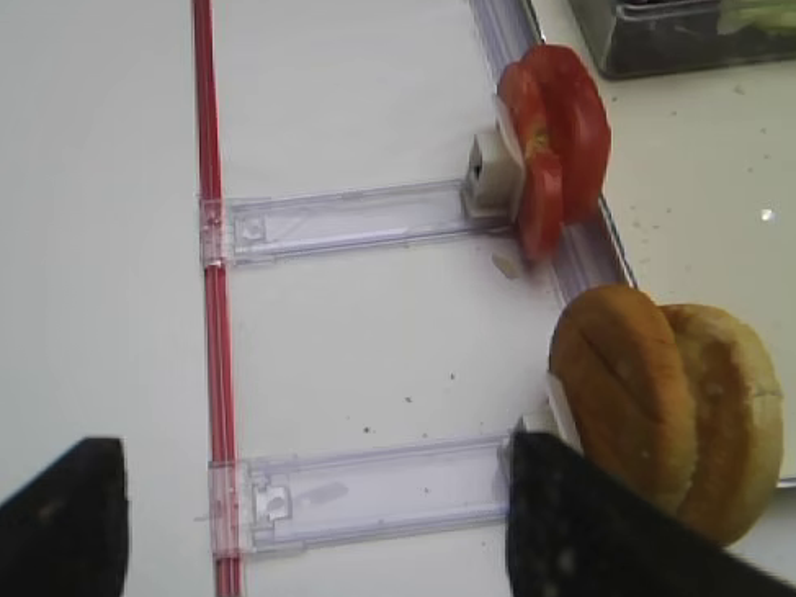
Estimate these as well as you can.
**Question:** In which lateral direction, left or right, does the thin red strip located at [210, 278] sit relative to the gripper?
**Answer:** Left.

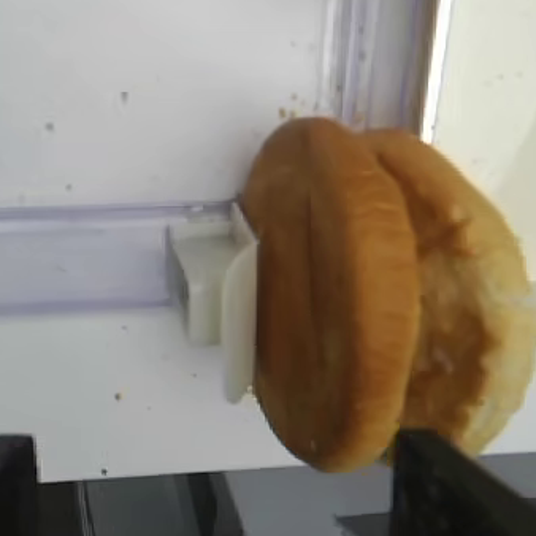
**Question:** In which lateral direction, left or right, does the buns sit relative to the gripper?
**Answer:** Right.

